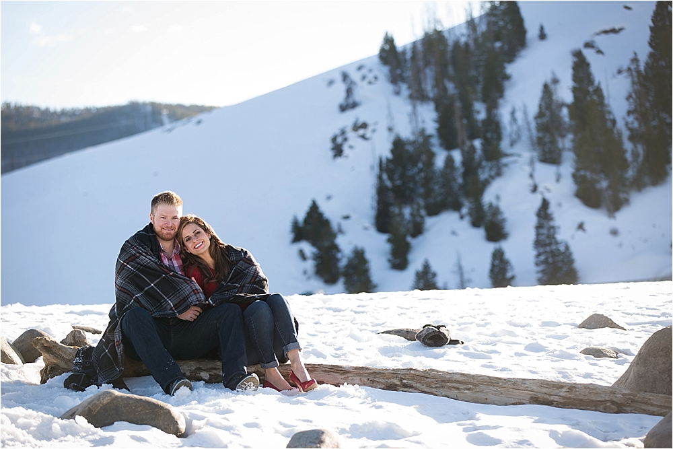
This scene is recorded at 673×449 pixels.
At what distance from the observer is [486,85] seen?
37.2 m

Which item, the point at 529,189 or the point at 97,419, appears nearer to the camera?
the point at 97,419

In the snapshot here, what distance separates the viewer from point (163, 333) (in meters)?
3.53

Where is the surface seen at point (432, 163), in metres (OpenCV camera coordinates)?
(5.42, -3.42, 29.92)

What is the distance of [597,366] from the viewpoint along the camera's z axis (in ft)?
12.2

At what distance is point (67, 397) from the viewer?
3086mm

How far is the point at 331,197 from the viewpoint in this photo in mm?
30891

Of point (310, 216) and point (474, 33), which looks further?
point (474, 33)

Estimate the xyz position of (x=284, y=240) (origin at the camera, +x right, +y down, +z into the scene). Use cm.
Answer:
(-274, 85, 2786)

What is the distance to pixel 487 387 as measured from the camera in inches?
122

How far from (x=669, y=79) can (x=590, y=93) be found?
174 inches

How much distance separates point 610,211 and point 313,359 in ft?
80.6

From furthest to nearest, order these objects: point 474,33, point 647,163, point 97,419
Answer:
point 474,33, point 647,163, point 97,419

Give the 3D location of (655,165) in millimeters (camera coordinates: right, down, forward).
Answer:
(15934, -2955, 26422)

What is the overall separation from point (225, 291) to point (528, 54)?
44.3 m

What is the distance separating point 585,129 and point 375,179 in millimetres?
11857

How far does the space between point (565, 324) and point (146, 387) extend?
3.93 m

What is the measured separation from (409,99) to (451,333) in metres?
37.3

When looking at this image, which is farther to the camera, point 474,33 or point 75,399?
point 474,33

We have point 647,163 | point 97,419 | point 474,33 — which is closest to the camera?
point 97,419

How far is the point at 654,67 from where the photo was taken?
28.9 m

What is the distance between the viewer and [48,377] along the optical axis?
11.9ft

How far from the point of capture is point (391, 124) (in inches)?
1422
